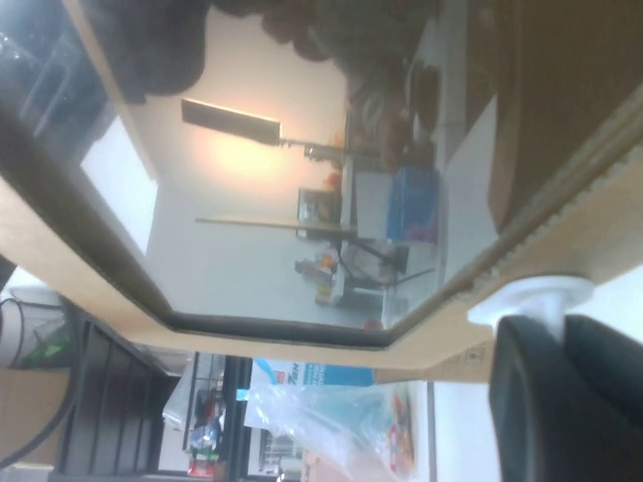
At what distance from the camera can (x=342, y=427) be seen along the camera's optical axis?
106.1 centimetres

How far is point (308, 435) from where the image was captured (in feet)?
3.464

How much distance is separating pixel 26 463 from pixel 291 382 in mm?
1069

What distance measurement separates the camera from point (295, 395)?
42.43 inches

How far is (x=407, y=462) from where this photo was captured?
102.2 cm

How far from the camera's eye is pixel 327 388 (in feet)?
3.511

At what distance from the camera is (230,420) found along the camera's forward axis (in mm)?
1840

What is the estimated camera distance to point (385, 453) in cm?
105.3

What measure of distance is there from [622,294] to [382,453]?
714mm

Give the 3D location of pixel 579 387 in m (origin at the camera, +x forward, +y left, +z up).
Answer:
(0.085, -0.037, -0.019)

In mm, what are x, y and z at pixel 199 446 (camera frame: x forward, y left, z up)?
(1821, 340, -594)

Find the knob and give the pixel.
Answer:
[532, 293]

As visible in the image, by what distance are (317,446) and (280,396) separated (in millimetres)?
107

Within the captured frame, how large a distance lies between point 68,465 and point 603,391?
6.339 feet

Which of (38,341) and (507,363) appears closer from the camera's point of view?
(507,363)

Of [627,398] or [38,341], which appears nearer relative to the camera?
[627,398]

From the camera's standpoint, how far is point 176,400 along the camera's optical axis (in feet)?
6.196
